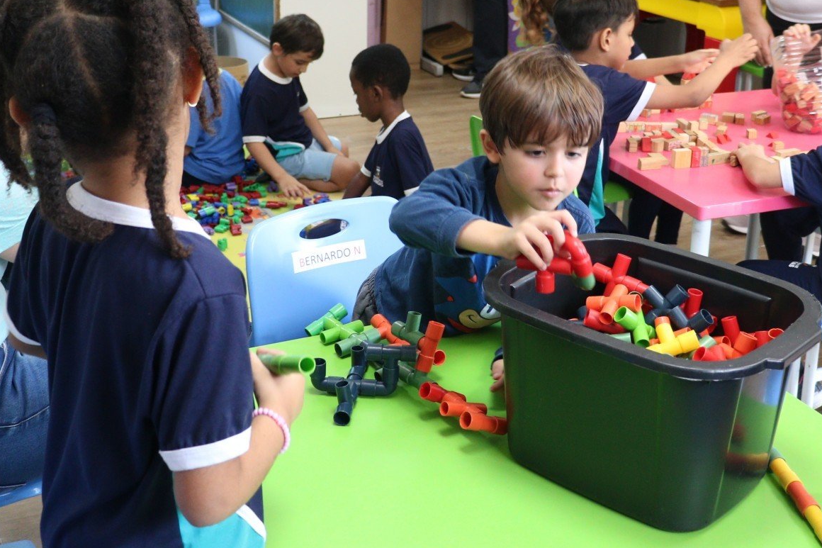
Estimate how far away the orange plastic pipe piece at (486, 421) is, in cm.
127.8
